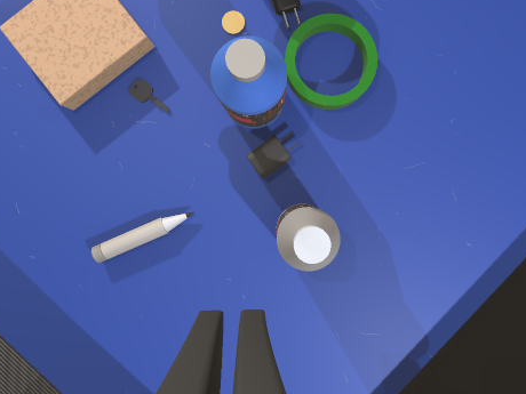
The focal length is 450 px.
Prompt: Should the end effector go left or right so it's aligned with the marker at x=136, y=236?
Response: left

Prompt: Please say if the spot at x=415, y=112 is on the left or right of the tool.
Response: right

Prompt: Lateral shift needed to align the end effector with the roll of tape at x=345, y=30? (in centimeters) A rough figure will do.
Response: right: 10 centimeters

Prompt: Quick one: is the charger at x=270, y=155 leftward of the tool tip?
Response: no

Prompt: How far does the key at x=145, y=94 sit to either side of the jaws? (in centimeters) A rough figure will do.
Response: left: 12 centimeters

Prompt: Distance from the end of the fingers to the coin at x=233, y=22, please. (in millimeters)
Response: about 427 millimeters

